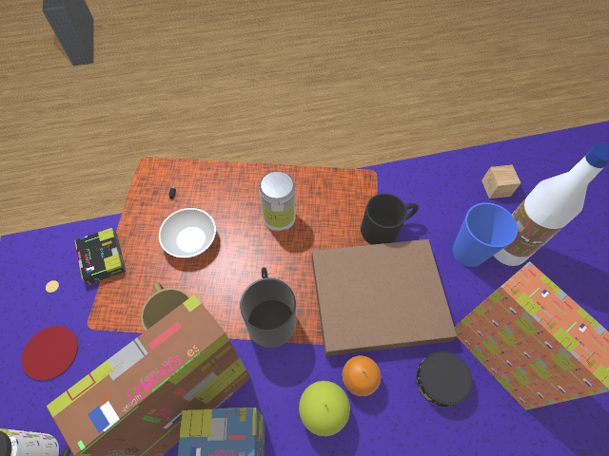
The distance of the box at column 538, row 341 from the coaster at column 49, row 352 is about 777 millimeters.
Depth-wise, of the bottle at column 552, row 206 and the box at column 538, row 341, the nearer is the box.
Relative to the camera, the coaster at column 49, row 352 sits at a depth of 728 millimeters.
The 3D distance between the bottle at column 552, row 206 and the surface at column 393, row 374 comes to 377 millimeters.
From the lens, the surface at column 196, row 392 is about 548 millimeters away.
Along the camera's viewing axis, the surface at column 586, row 138 is 988 millimeters out.
